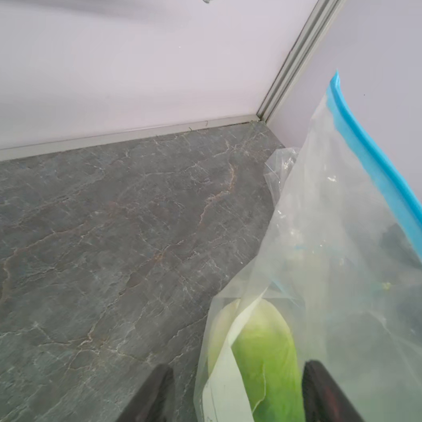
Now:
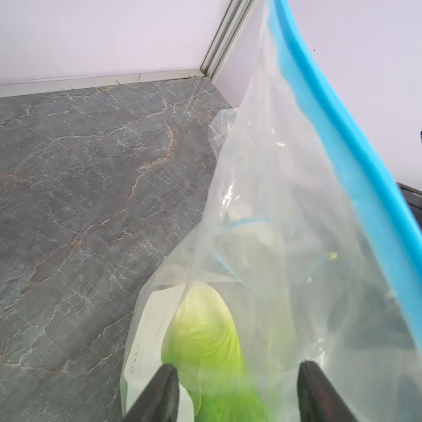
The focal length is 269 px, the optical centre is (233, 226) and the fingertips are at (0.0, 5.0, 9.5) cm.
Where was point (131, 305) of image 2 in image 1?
[200, 314]
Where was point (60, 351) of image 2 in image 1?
[145, 345]
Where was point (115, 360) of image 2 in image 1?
[186, 359]
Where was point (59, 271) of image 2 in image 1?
[145, 280]
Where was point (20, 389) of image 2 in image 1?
[116, 370]
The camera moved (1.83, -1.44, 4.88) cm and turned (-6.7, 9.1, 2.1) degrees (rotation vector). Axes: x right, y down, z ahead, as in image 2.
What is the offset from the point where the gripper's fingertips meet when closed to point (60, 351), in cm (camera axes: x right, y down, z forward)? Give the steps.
Match in image 1: (145, 345)
Lens distortion: small
With the camera's turn undone = (145, 345) rotated by (6.7, -9.1, -2.1) degrees = (104, 319)
Disparity in x = 104 - 60 = 44 px
Pixels from centre = 104 - 233 = -129 px
Depth = (focal length × move right - pixels from centre × move ahead) / disparity = (269 × 1.83 - (-129) × 4.88) / 44 = (492.27 - (-629.52)) / 44 = 1121.79 / 44 = 25.5 cm
Right of the camera ≈ -16.4 cm
Down from the camera ≈ 11.1 cm
From the fingertips = (right, down, depth) - fingertips = (-16.4, 11.1, 25.5) - (0.0, 5.0, 9.5) = (-16.4, 6.1, 16.0) cm
Between the fingers? no
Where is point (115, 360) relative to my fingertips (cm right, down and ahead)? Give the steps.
Match in image 1: (186, 359)
Lens distortion: small
With the camera's turn undone = (186, 359) rotated by (6.7, -9.1, -2.1) degrees = (148, 328)
Disparity in x = 148 - 115 = 33 px
Pixels from centre = 148 - 233 = -85 px
Depth = (focal length × move right - pixels from centre × move ahead) / disparity = (269 × 1.83 - (-85) × 4.88) / 33 = (492.27 - (-414.8)) / 33 = 907.07 / 33 = 27.5 cm
Right of the camera ≈ -12.2 cm
Down from the camera ≈ 12.9 cm
From the fingertips = (right, down, depth) - fingertips = (-12.2, 12.9, 27.5) - (0.0, 5.0, 9.5) = (-12.2, 7.9, 18.0) cm
Between the fingers? no
